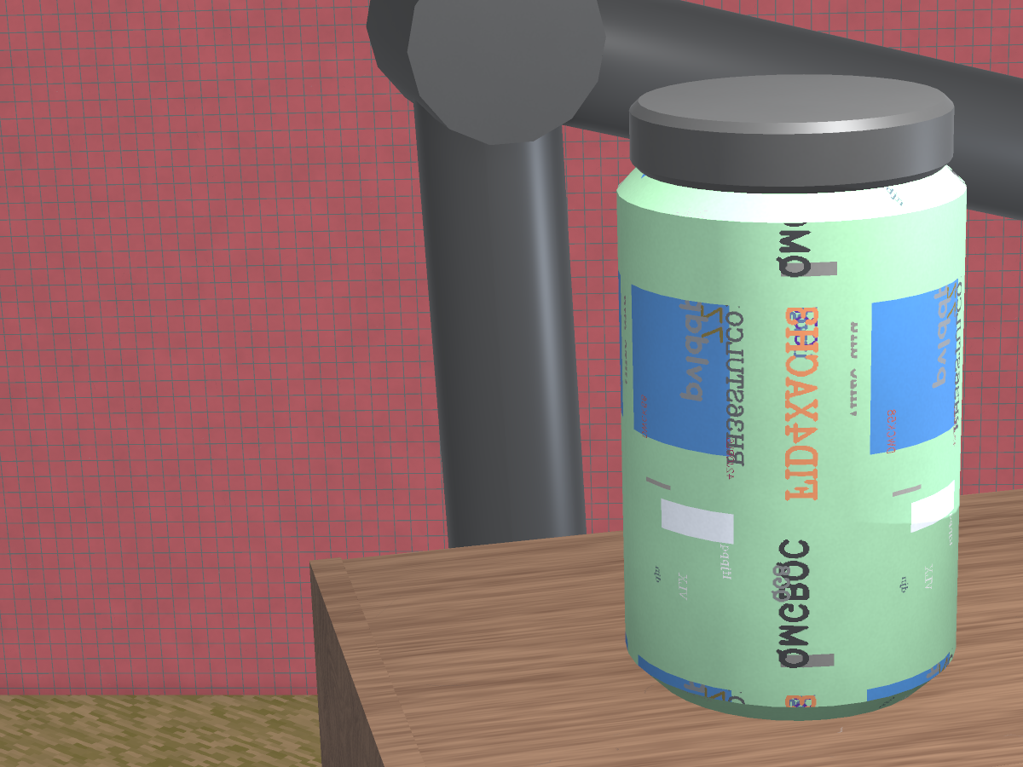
farther of pixel (x=800, y=236) and pixel (x=855, y=36): pixel (x=855, y=36)
more remote of the jar near (x=791, y=391) and pixel (x=617, y=146): pixel (x=617, y=146)
pixel (x=842, y=649) depth value (mm): 495
depth at pixel (x=959, y=198) (mm): 488
camera depth of pixel (x=651, y=684) (mm): 527
pixel (x=837, y=231) camera depth (mm): 468
range pixel (x=837, y=231) to the jar near (x=791, y=391) (mm): 36
Distance (pixel (x=800, y=236), pixel (x=842, y=649)) (mm): 94
